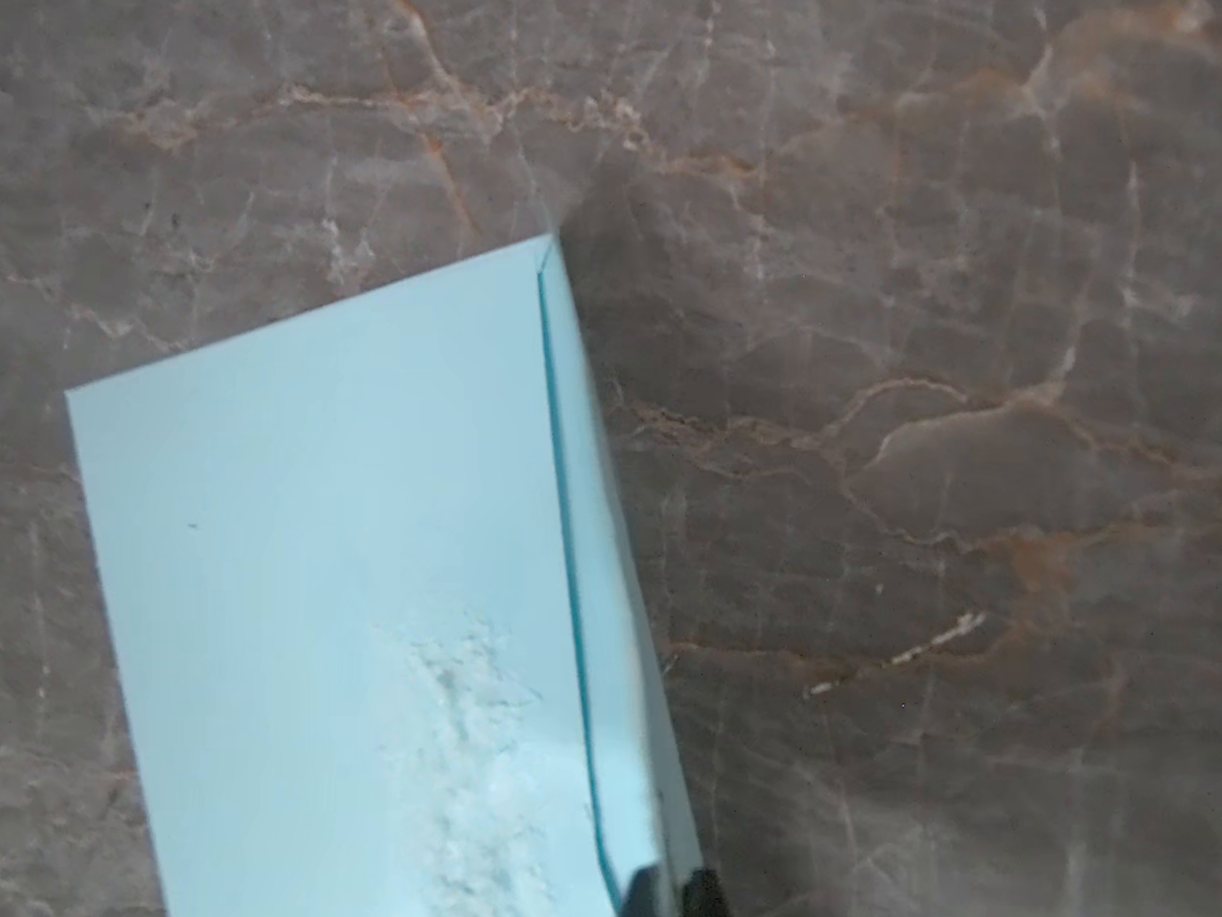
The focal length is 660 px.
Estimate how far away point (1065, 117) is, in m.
0.119
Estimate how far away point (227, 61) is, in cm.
13.8
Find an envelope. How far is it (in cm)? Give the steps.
Location: (343, 595)
Opposite edges: (148, 822), (660, 677)
Apparent size = √((660 − 148)² + (822 − 677)²) = 532 px
Physical size ≈ 11.1 cm
Depth = focal length × physical size ÷ apparent size = 660 × 11.1 ÷ 532 = 13.8 cm
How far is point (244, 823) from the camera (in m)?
0.135
